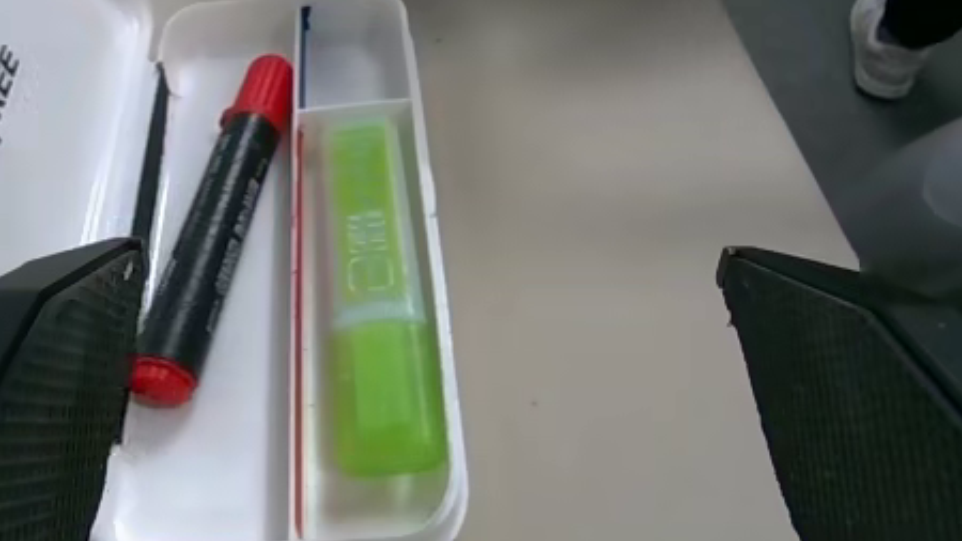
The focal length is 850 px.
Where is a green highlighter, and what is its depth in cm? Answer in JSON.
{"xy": [377, 296], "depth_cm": 20.6}
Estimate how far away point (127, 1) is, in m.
0.282
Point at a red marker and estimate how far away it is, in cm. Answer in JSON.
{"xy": [206, 236], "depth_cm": 22.4}
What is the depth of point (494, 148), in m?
0.260
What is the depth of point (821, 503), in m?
0.080
